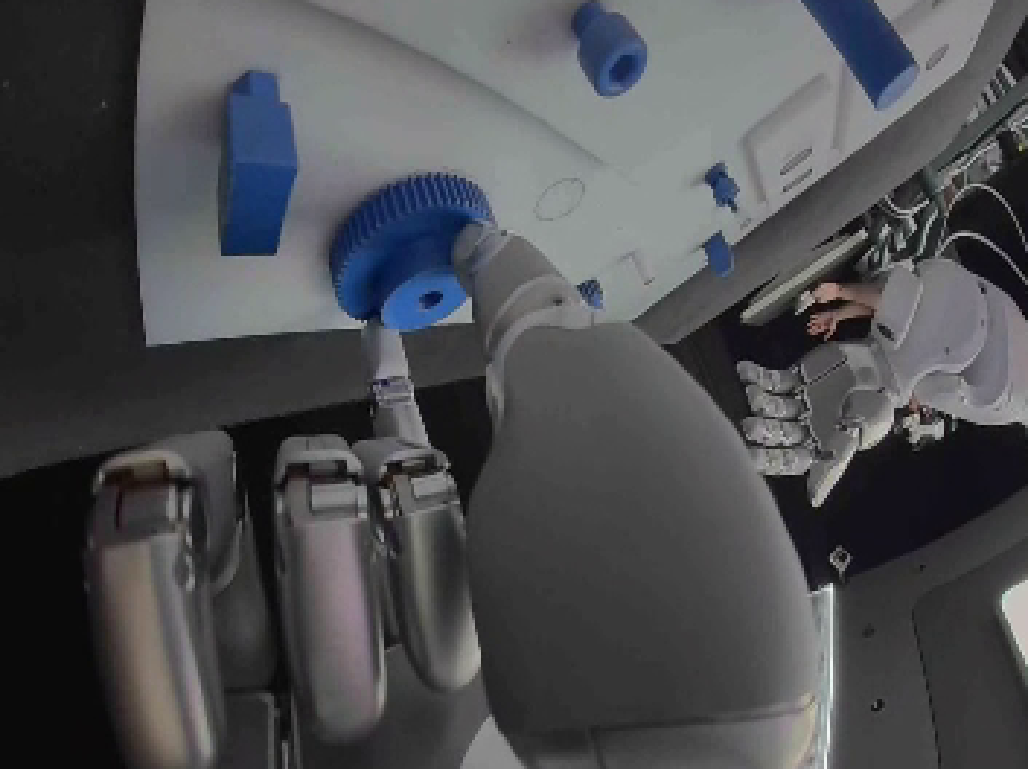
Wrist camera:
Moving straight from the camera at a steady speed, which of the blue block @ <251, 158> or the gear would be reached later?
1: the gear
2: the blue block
1
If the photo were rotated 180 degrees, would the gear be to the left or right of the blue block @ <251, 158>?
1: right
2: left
2
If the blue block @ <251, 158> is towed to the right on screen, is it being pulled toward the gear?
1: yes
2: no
1
